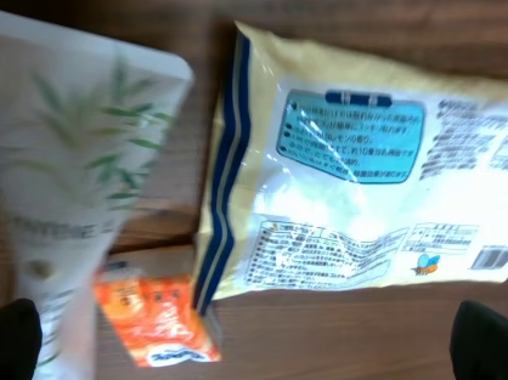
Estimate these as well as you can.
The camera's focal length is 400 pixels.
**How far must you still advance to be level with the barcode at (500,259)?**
Around 4.4 in forward.

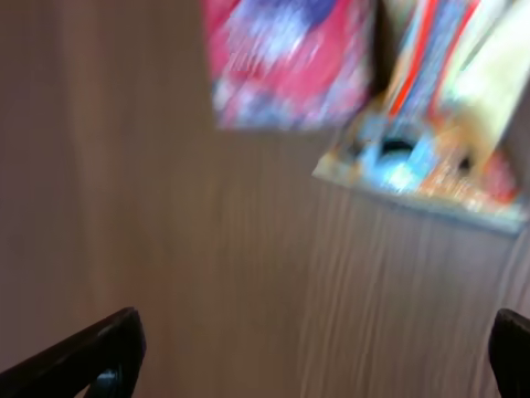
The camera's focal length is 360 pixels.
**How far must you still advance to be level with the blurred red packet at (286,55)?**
Around 7.6 in forward.

